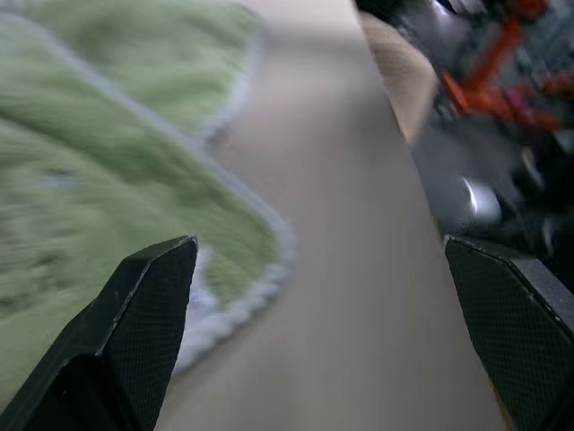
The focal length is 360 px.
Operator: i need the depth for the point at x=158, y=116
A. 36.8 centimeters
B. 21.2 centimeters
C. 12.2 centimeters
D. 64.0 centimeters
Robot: B
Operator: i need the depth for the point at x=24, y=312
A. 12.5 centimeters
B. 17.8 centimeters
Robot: A
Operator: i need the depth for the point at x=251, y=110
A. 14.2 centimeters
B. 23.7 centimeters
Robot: B
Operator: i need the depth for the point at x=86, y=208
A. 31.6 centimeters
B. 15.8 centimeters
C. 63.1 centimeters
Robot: B
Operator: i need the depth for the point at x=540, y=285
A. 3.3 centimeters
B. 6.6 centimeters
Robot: B
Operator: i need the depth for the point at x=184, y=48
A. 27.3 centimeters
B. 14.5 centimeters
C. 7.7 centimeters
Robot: A
